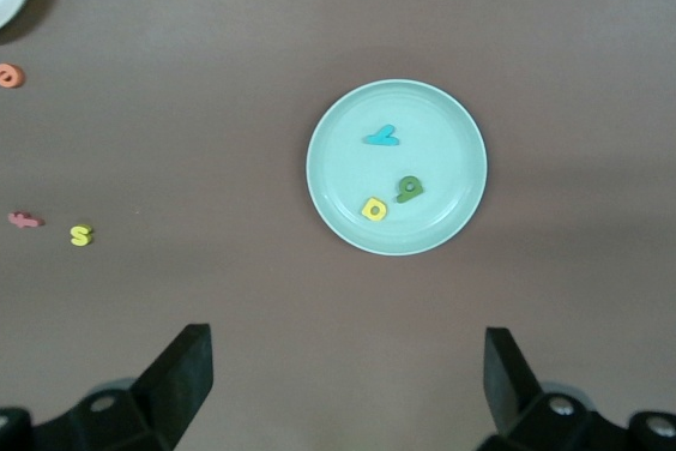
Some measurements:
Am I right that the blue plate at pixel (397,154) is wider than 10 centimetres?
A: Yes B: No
A
